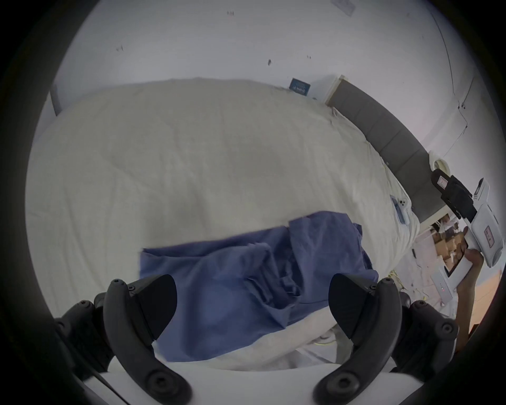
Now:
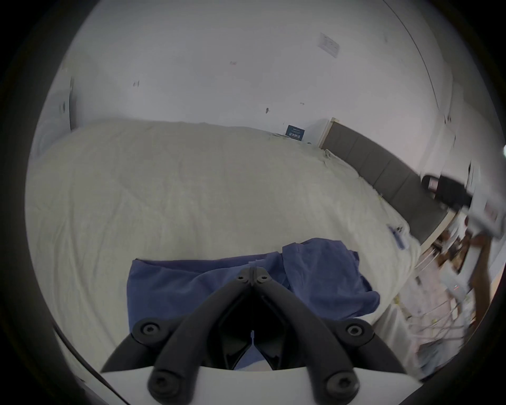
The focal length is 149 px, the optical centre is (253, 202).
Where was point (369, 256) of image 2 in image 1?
[371, 228]
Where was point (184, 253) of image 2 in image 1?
[190, 234]
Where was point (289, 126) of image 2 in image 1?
[294, 80]
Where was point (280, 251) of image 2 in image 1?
[286, 225]
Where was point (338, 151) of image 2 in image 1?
[346, 111]
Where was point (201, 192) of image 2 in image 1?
[201, 162]
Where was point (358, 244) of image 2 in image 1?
[362, 216]
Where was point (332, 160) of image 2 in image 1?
[339, 120]
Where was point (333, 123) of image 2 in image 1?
[341, 80]
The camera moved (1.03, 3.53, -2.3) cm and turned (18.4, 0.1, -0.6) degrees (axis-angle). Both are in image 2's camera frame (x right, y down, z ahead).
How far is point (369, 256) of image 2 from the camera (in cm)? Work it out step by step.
In image 1: (371, 228)
Lens distortion: too large to triangulate
Depth ≈ 35.1 cm
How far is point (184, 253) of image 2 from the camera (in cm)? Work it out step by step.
In image 1: (190, 234)
Lens distortion: too large to triangulate
Depth ≈ 21.9 cm
